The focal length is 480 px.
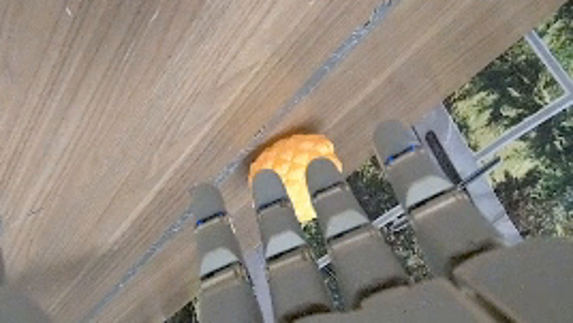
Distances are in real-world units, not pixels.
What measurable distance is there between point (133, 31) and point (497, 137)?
46.4cm

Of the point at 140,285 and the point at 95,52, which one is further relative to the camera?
the point at 140,285

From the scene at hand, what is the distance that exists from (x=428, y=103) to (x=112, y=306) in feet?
1.816

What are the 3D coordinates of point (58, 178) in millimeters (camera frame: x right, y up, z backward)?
(-196, -14, -383)

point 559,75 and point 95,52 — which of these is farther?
point 559,75

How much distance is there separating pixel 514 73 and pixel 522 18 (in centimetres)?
6.5

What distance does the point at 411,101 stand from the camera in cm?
60.7

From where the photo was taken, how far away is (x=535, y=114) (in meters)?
0.583

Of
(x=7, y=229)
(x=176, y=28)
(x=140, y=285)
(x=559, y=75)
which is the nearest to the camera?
(x=176, y=28)

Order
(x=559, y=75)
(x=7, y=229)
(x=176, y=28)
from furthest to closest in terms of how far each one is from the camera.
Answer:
(x=559, y=75), (x=7, y=229), (x=176, y=28)

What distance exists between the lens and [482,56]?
0.588 m

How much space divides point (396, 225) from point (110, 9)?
50.1 cm

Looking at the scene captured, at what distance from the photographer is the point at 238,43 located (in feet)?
1.165

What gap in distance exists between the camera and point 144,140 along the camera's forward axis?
398 millimetres

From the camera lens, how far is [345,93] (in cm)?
50.5

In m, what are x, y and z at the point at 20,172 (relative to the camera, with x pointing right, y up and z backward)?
(-0.212, -0.008, -0.351)

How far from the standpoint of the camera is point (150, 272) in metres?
0.683

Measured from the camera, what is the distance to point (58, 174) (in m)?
0.378

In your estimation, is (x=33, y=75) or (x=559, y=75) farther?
(x=559, y=75)

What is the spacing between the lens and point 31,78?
28.3 cm

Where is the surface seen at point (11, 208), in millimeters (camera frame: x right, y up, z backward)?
(-240, -38, -382)

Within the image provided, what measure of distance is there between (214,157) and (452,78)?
30.2 cm

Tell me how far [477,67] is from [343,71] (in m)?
0.225
